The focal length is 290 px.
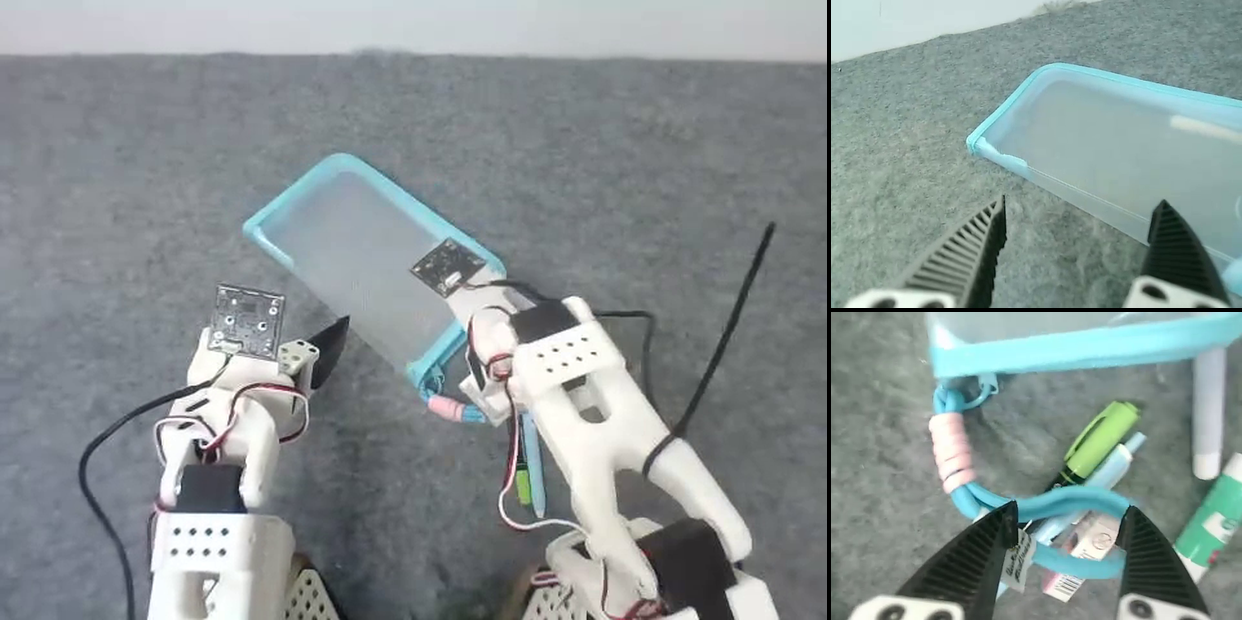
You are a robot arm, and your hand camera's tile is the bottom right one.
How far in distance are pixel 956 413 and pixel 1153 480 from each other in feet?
0.348

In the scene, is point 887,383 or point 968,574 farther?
point 887,383

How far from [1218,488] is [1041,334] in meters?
0.114

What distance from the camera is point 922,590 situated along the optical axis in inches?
3.18

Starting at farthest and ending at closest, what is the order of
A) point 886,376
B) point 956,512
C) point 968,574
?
1. point 956,512
2. point 886,376
3. point 968,574

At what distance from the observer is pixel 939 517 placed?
0.518 feet

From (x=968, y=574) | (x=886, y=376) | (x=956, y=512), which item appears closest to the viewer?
(x=968, y=574)

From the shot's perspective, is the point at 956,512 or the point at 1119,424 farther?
the point at 956,512

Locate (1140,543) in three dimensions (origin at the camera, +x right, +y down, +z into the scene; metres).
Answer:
(0.035, 0.027, 0.102)

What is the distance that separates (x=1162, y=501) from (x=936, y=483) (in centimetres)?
12.2

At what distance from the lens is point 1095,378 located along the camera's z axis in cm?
13.6

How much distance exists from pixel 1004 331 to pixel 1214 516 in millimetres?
134

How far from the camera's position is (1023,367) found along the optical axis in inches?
4.16

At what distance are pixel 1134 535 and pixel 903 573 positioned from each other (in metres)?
0.137

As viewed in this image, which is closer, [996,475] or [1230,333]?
[1230,333]

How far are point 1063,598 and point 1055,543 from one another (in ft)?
0.097

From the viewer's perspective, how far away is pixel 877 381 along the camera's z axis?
13.3 cm

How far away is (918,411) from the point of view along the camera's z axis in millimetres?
138

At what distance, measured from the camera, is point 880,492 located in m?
0.152

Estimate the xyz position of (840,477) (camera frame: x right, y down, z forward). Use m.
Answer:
(-0.104, 0.006, 0.149)

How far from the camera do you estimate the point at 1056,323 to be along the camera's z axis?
128 mm

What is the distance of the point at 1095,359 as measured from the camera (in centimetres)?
10.7

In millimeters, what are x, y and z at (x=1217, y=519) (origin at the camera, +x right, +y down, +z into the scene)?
(87, 27, 145)
